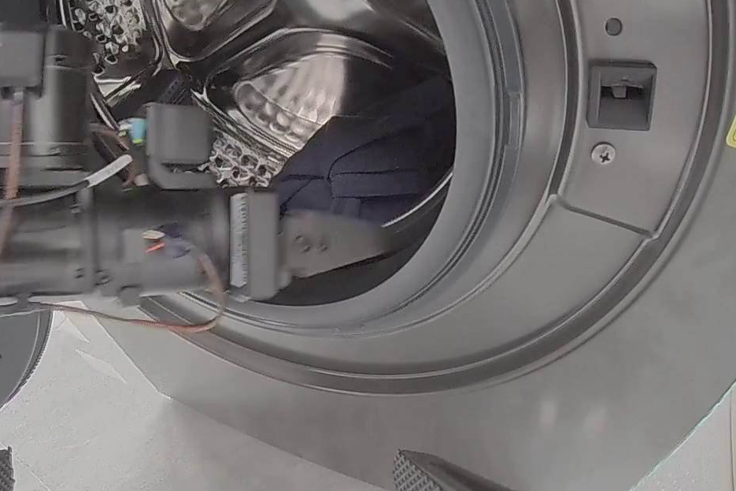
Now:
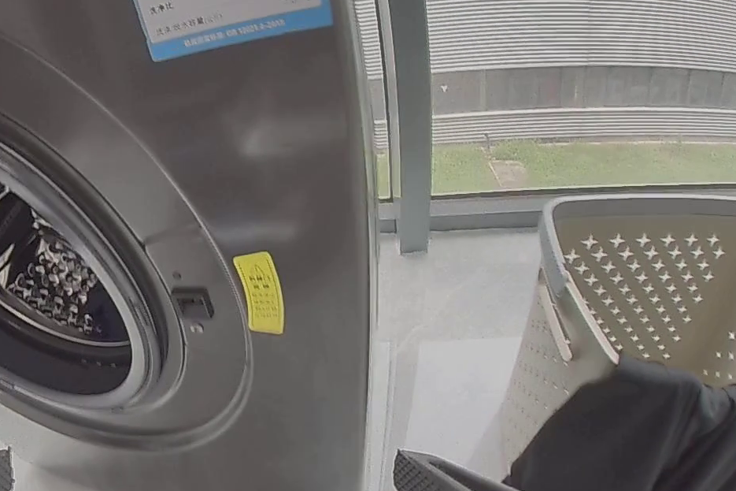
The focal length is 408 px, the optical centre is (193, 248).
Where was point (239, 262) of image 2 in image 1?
out of view
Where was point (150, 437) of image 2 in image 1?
[377, 374]
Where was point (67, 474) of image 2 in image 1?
[213, 411]
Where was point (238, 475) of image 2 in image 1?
[496, 437]
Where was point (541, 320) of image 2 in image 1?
out of view
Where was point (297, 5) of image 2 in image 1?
out of view
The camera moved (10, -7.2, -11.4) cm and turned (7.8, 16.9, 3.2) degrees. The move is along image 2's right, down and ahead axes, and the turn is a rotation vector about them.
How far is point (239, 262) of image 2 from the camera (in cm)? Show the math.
In image 1: out of view, so can't triangulate
Depth ≈ 19.8 cm
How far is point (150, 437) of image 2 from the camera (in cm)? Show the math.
In image 1: (377, 374)
Lens distortion: too large to triangulate
Depth ≈ 39.7 cm
